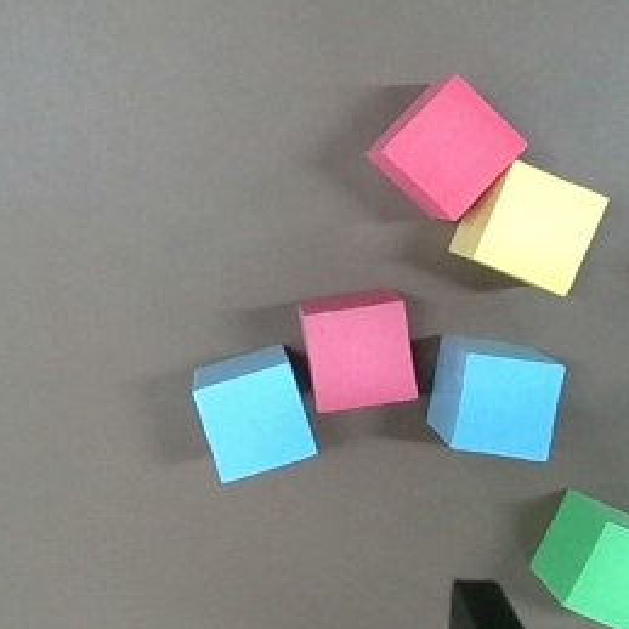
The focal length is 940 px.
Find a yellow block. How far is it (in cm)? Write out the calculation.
Pixel: (528, 229)
Endpoints: (477, 203), (585, 247)
Apparent size = √((585 - 477)² + (247 - 203)²) = 117 px
Real size ≈ 6.7 cm
Distance from the camera = focal length × real size / apparent size = 940 × 6.7 / 117 = 53.8 cm
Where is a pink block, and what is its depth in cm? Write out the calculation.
Pixel: (448, 146)
Endpoints: (406, 191), (490, 107)
Apparent size = √((490 - 406)² + (191 - 107)²) = 119 px
Real size ≈ 6.7 cm
Distance from the camera = focal length × real size / apparent size = 940 × 6.7 / 119 = 52.9 cm
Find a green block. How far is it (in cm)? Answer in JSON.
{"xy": [603, 559], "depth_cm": 57.0}
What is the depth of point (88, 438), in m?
0.616
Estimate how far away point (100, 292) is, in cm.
60.6
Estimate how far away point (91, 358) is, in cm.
61.0
